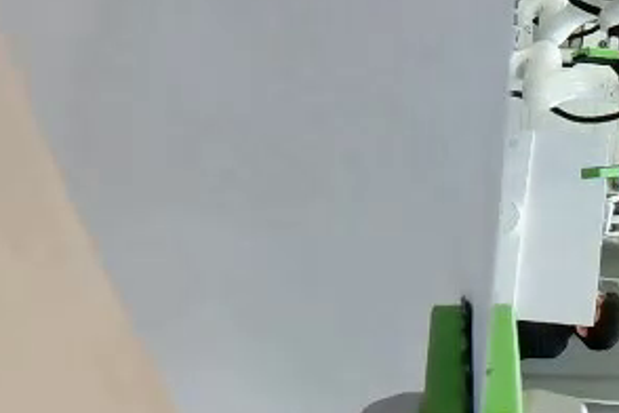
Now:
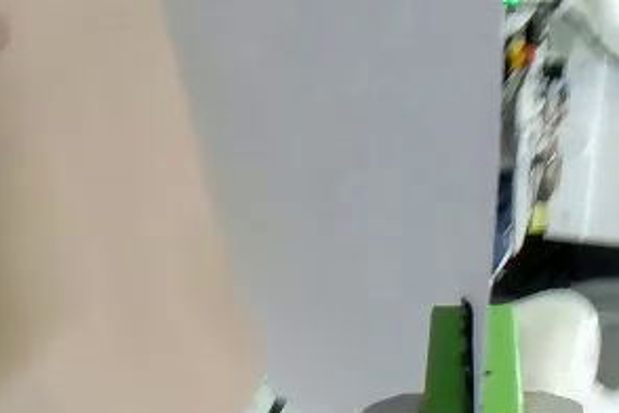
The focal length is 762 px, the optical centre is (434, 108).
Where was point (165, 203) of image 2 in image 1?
[84, 306]
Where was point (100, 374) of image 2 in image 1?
out of view
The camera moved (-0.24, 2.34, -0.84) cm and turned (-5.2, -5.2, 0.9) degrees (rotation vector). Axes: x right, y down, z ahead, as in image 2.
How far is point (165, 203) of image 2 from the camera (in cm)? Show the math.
Match in image 1: (84, 306)
Lens distortion: too large to triangulate
Depth by eye ≈ 43.0 cm
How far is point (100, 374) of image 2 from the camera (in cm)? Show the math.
Match in image 1: out of view, so can't triangulate
Depth by eye ≈ 37.4 cm
